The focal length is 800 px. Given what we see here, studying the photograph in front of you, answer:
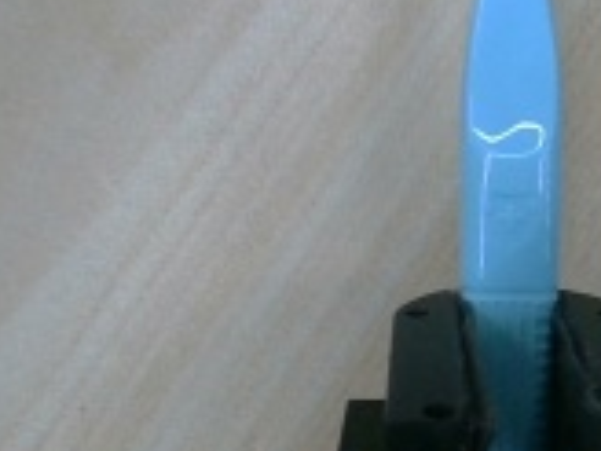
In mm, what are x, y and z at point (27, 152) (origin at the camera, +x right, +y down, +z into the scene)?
(-40, -10, 129)

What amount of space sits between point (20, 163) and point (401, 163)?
0.187 feet

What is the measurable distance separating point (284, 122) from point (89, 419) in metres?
0.055

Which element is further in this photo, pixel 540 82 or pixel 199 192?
pixel 199 192

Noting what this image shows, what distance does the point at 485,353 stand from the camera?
0.093m

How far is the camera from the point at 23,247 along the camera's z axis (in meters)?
0.130

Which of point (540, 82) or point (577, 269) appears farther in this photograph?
point (577, 269)

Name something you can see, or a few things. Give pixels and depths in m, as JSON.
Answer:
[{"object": "light blue toothbrush", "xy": [503, 137], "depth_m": 0.091}]

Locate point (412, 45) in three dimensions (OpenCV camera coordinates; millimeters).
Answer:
(17, -26, 118)

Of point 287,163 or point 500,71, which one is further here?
point 287,163

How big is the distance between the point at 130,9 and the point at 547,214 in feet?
0.228

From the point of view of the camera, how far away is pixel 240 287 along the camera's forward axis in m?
0.124

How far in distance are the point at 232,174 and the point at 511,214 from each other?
0.047 meters

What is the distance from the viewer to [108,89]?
126 mm

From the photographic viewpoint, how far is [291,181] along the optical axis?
0.122 meters

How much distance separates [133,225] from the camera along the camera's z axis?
12.6 cm

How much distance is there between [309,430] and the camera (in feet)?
0.404

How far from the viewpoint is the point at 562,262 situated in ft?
0.377
